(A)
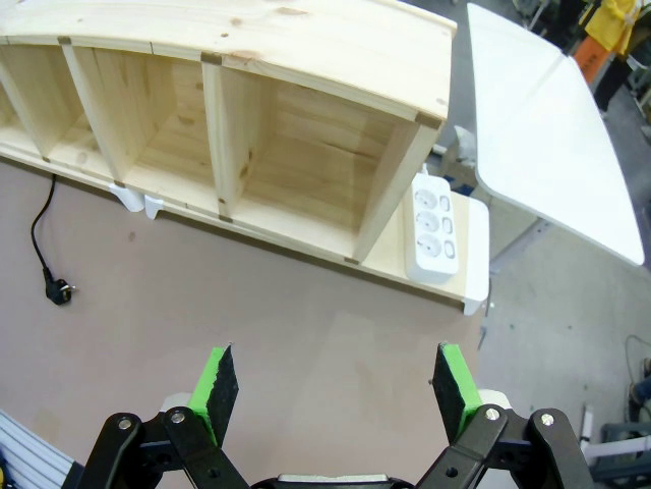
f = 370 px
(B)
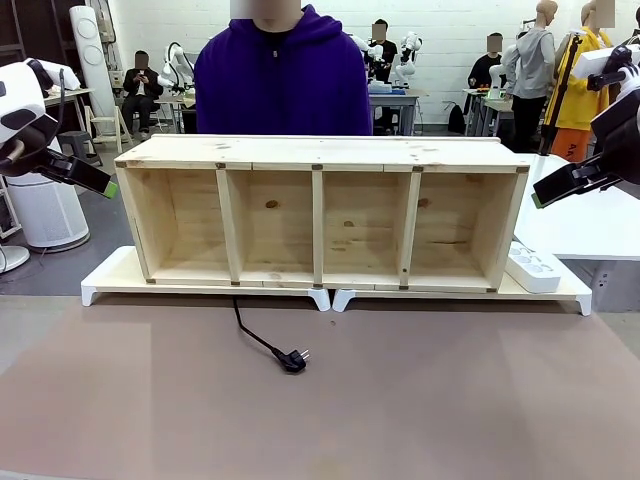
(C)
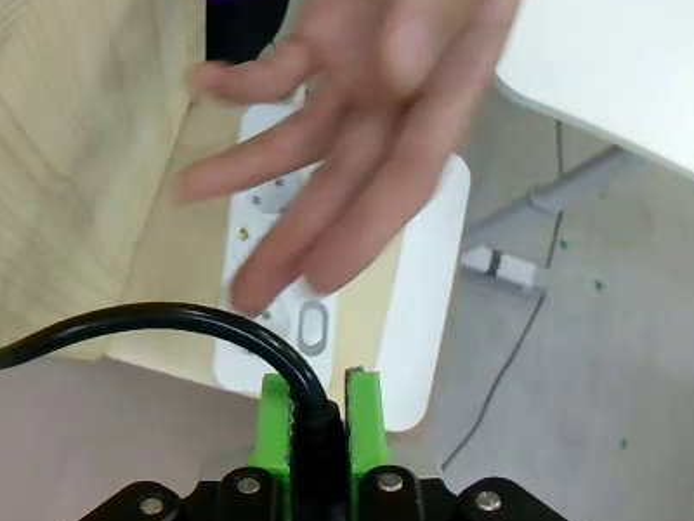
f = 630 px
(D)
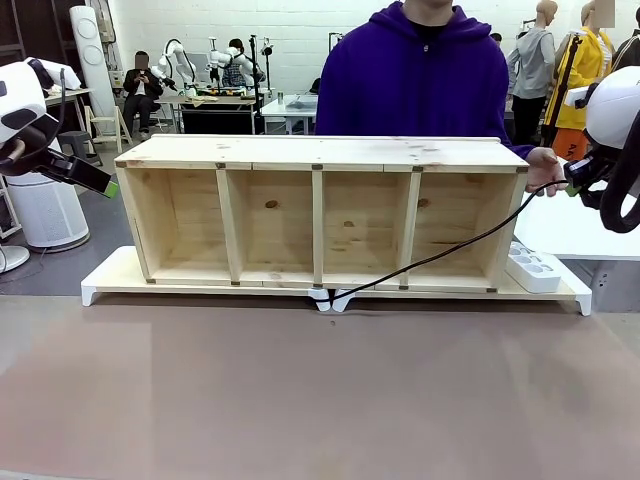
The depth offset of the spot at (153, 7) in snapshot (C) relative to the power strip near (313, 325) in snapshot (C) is -12.9 cm.
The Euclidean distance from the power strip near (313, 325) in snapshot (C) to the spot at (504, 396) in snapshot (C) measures 116.0 cm.
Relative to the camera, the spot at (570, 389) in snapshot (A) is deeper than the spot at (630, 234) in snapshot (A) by 69.7 cm.
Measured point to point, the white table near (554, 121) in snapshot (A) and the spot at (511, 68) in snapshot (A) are 25.3 cm apart.
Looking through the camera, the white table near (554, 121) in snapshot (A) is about 94.8 cm away.
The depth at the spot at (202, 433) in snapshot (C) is 42.2 cm.
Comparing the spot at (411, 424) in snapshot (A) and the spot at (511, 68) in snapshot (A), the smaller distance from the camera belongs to the spot at (411, 424) in snapshot (A).
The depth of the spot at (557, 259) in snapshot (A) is 184.4 cm.
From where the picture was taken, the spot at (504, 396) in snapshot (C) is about 142.1 cm away.
